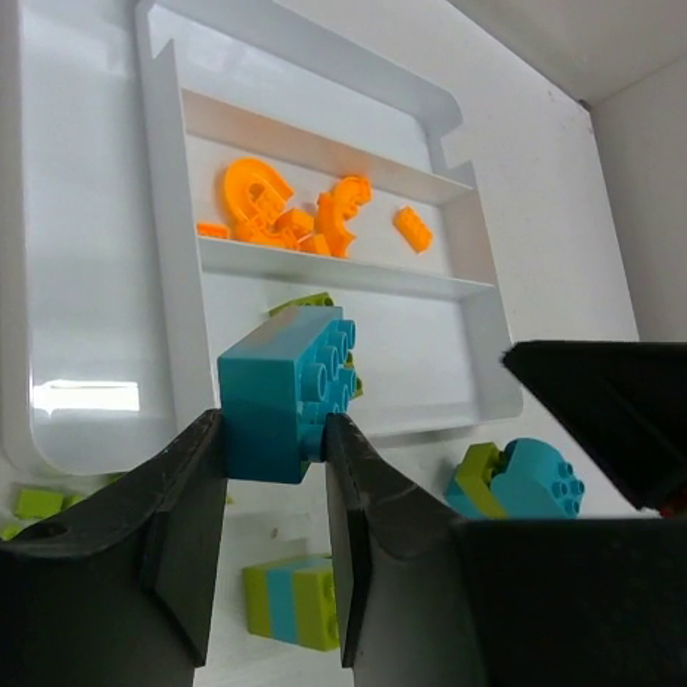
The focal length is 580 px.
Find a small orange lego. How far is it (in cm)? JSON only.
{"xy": [409, 221], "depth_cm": 42.2}
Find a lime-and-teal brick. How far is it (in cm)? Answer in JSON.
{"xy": [291, 593], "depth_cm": 25.7}
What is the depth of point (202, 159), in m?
0.322
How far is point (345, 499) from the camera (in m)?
0.098
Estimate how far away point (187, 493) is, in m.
0.103
